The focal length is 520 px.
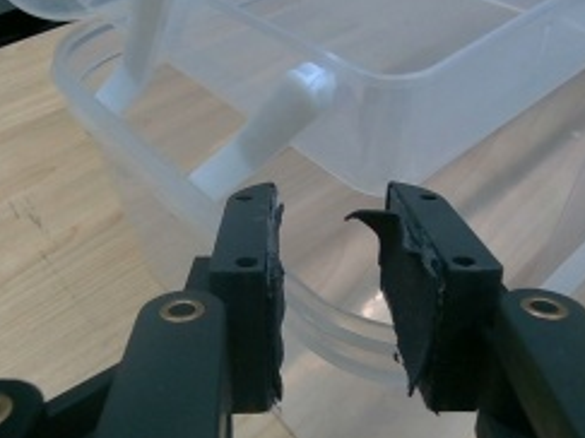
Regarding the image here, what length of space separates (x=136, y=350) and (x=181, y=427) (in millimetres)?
16

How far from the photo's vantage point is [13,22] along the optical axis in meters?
1.875

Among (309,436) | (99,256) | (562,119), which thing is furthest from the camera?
(562,119)

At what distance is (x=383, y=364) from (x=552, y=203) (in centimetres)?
20.7

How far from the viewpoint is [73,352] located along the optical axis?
22.1cm

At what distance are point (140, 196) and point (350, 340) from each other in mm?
144

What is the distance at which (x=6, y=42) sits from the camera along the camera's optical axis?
1.862 m

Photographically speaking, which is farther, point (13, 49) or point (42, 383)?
point (13, 49)

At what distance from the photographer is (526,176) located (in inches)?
11.17

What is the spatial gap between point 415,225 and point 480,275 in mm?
20

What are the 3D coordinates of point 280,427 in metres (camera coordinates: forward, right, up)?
(0.192, -0.005, -0.078)

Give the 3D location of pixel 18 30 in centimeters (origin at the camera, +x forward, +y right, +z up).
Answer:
(189.1, -97.8, 67.2)

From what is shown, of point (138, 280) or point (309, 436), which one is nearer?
point (309, 436)

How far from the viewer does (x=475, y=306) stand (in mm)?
81

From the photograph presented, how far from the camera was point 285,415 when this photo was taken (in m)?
0.187

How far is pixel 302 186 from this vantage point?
289 millimetres

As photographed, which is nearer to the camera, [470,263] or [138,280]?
[470,263]

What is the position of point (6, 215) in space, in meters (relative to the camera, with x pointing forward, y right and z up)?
(0.287, -0.157, 0.002)

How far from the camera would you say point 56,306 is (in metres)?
0.239

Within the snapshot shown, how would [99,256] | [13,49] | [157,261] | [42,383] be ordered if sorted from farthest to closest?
[13,49] > [99,256] > [157,261] > [42,383]

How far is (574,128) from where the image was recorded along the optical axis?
1.028 ft

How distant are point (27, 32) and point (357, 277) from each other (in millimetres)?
2071
